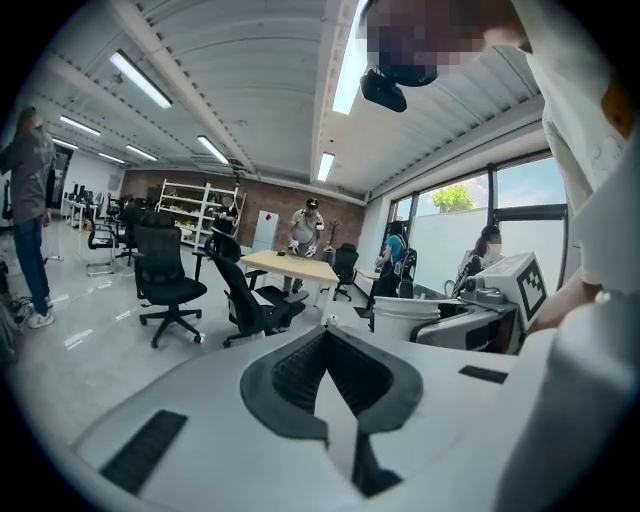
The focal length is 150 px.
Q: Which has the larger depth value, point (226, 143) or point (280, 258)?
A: point (226, 143)
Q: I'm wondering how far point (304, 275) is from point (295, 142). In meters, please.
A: roughly 2.75 meters
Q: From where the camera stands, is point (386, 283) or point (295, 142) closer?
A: point (386, 283)
